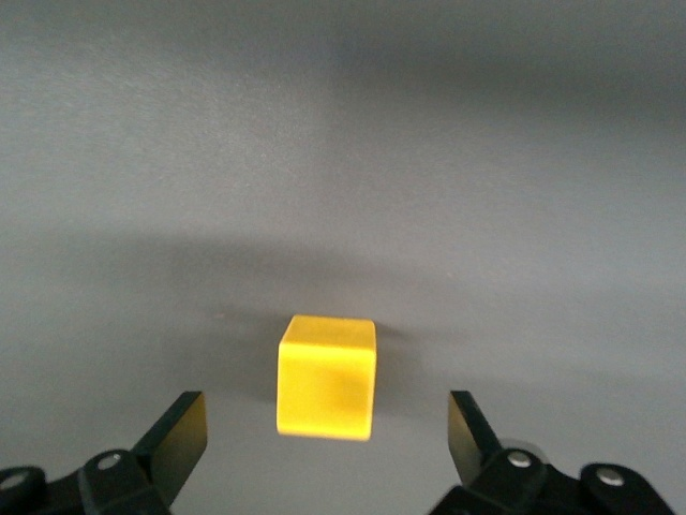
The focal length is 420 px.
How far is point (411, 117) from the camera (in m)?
0.239
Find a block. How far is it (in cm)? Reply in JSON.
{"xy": [327, 354], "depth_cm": 20.8}
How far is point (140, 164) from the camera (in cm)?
24.8
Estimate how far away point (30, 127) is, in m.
0.246
